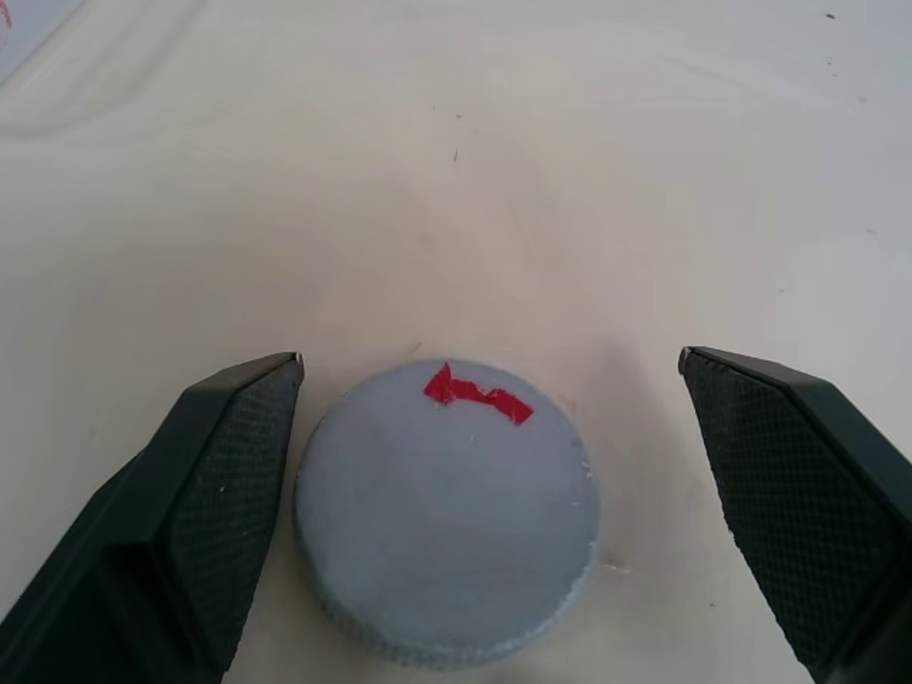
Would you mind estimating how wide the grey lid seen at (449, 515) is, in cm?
That'd be about 5 centimetres.
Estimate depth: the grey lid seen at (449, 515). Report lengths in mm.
The grey lid seen at (449, 515) sits about 82 millimetres away.
